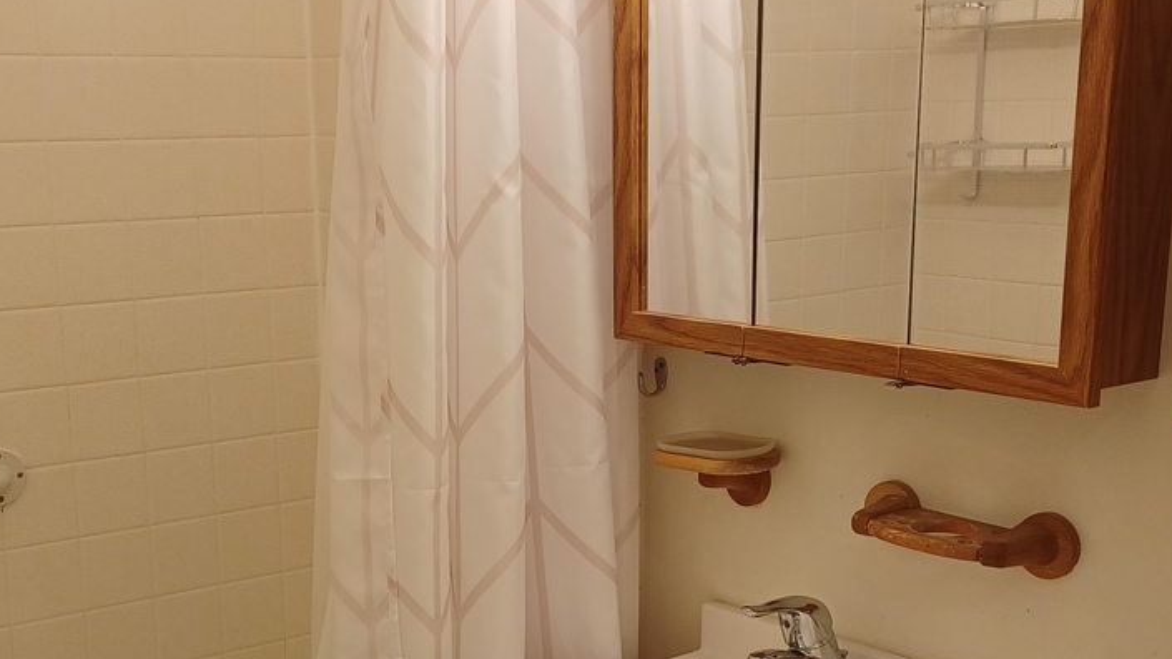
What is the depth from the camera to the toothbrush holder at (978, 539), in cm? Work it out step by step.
Edge pixels: (863, 506), (1080, 552)
Real size across the view ≈ 22.5 cm
Size in the image = √((1080 − 863)² + (552 − 506)²) = 222 px
Focal length ≈ 1730 px
Distance = focal length × real size / size in the image = 1730 × 22.5 / 222 = 175.3 cm
